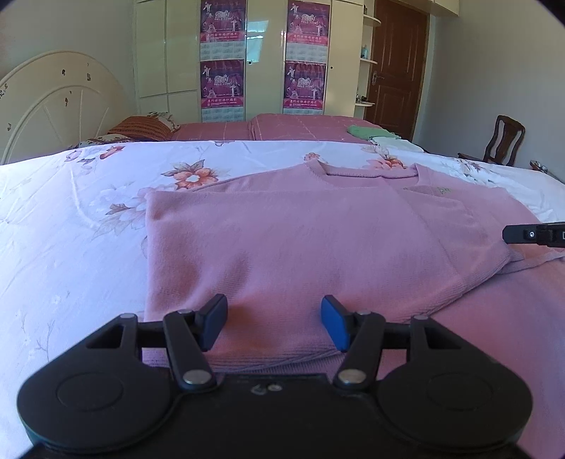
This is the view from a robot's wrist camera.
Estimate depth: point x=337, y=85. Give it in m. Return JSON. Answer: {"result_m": 2.156}
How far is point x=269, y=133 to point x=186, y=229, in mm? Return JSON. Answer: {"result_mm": 1274}
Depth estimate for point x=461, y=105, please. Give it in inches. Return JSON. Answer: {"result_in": 85.0}
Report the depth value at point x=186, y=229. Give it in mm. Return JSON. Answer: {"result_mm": 214}
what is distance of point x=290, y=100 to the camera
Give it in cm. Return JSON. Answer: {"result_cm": 219.5}
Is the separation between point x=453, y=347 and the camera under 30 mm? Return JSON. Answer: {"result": false}
